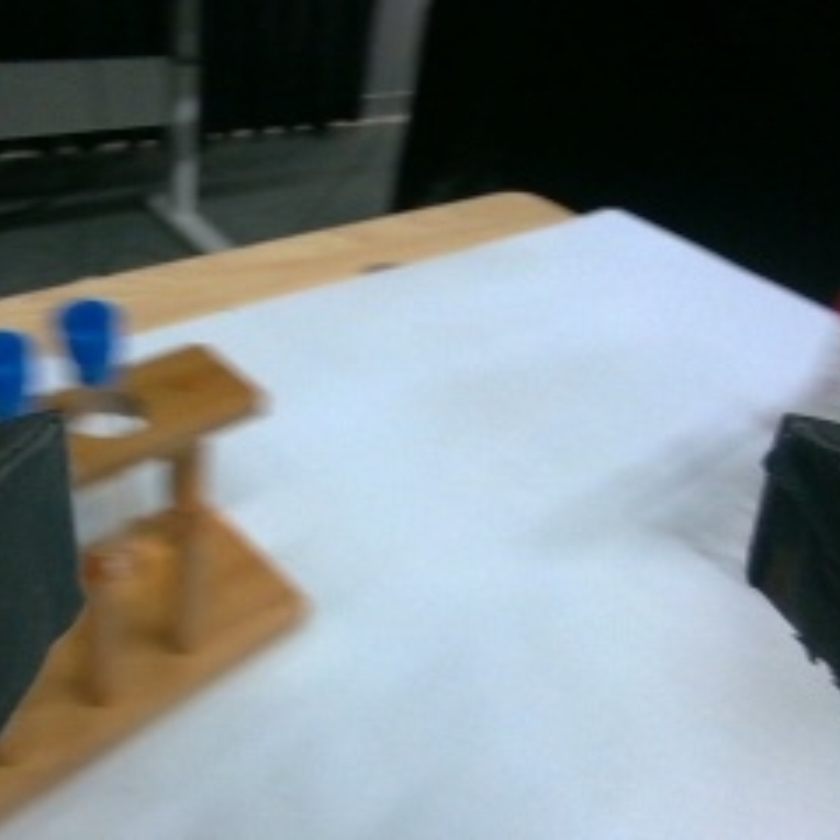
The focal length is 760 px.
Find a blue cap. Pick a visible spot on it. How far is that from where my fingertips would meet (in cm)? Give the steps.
Where the fingertips would meet: at (412, 464), depth ~ 11.2 cm
Blue cap: at (89, 320), depth ~ 19.0 cm
Forward = object depth - fingertip depth = 19.0 - 11.2 = 7.8 cm
Right of the fingertips ~ -7.4 cm
Down from the fingertips ~ -3.2 cm
Straight-line distance = sqrt(forward**2 + right**2 + down**2) = sqrt(7.8**2 + (-7.4)**2 + (-3.2)**2) = 11.2 cm
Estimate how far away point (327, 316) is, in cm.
45.0
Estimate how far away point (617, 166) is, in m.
1.245
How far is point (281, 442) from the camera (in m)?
0.353
